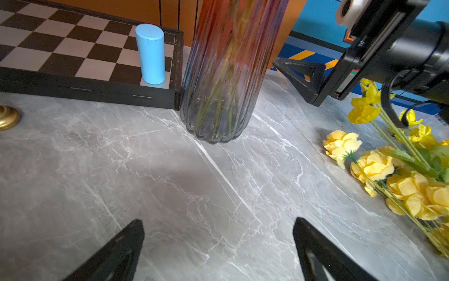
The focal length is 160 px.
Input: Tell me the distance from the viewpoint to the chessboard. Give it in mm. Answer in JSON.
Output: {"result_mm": 209}
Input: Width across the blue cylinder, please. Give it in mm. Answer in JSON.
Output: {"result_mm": 28}
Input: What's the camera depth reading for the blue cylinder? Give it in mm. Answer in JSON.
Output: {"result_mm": 177}
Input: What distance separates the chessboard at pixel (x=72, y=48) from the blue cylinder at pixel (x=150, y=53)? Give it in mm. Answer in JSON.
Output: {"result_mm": 124}
